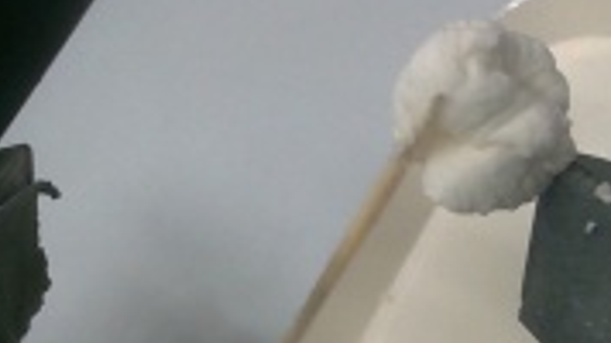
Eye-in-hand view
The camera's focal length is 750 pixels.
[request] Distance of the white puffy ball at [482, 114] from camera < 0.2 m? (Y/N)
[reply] Y
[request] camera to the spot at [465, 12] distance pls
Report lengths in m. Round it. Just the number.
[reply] 0.27
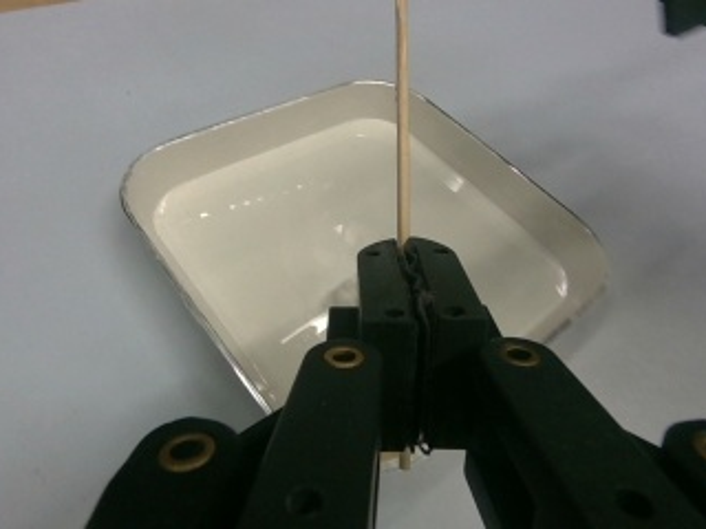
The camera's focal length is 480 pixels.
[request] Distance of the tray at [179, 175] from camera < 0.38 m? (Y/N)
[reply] Y
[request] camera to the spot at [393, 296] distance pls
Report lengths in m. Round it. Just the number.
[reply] 0.08
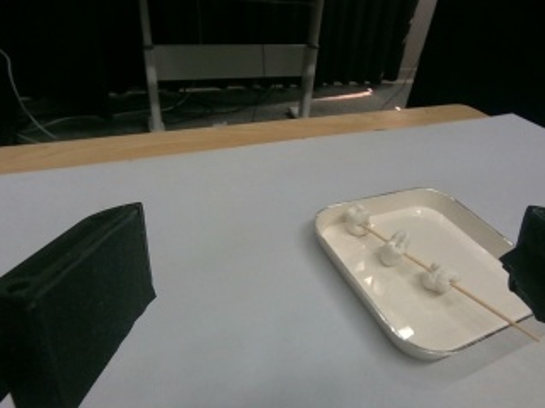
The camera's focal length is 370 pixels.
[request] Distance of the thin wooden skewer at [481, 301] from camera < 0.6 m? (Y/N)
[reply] Y
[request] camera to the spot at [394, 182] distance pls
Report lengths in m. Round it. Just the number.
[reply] 0.39
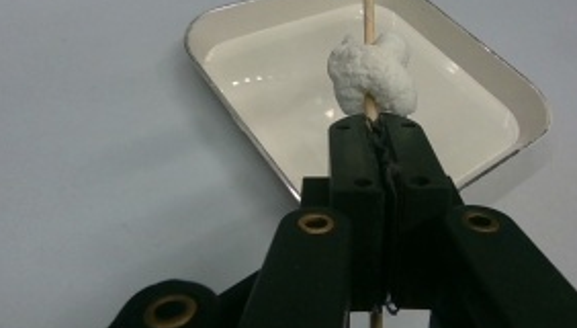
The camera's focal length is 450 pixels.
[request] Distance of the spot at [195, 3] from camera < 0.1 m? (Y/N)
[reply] N
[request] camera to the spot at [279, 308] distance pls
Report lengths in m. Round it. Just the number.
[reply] 0.06
